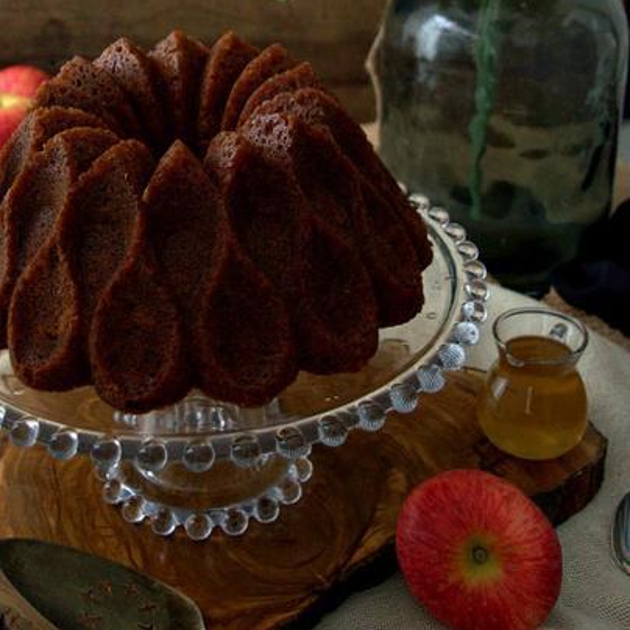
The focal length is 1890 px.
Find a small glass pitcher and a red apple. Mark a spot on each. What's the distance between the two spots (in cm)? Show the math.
Small glass pitcher: at (535, 384), depth: about 95.8 cm
Red apple: at (479, 554), depth: about 88.3 cm
Offset in the image plane: about 7.6 cm
Depth offset = 95.8 - 88.3 = 7.5 cm
Straight-line distance = sqrt(offset in the image plane^2 + depth offset^2) = sqrt(7.6^2 + 7.5^2) = 10.7 cm
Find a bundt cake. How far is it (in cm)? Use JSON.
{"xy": [189, 228], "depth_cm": 87.7}
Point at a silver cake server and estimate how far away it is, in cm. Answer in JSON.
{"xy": [159, 624], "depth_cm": 85.0}
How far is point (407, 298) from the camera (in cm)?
91.2
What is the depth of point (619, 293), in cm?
114.9
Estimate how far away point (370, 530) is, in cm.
91.6
